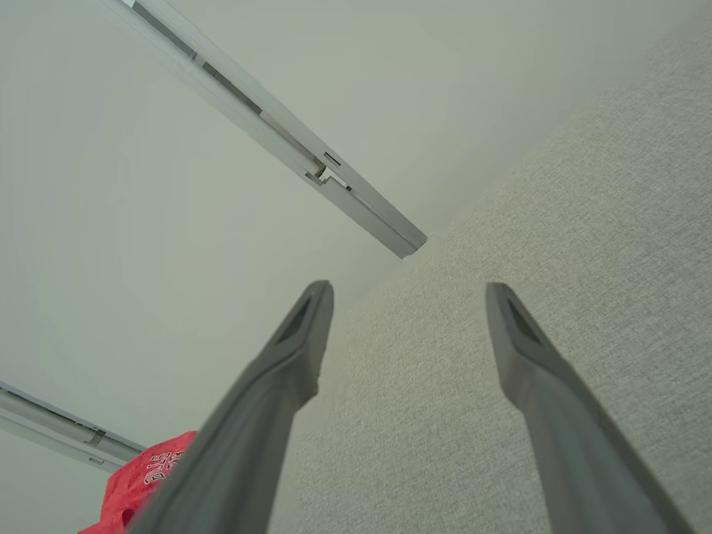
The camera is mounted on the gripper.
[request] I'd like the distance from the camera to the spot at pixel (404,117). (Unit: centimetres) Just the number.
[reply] 66.7
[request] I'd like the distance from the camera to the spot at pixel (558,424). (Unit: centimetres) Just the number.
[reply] 6.6
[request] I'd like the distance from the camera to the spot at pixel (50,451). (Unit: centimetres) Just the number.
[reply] 108.5
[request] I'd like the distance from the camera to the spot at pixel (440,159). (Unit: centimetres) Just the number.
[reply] 69.9
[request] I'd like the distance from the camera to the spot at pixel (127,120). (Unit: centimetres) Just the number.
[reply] 70.0
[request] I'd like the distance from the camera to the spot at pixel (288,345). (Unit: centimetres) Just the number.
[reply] 8.6
